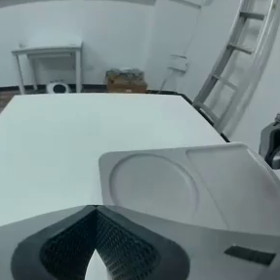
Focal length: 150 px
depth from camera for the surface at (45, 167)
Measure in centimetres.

~21.2 centimetres.

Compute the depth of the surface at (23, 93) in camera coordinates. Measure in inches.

~54.5 inches.

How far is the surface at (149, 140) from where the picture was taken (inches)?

~13.1 inches.

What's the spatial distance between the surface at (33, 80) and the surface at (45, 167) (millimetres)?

~2267 millimetres.

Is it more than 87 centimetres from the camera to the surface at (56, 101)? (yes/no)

No.

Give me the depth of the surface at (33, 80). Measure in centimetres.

~172.3 centimetres.

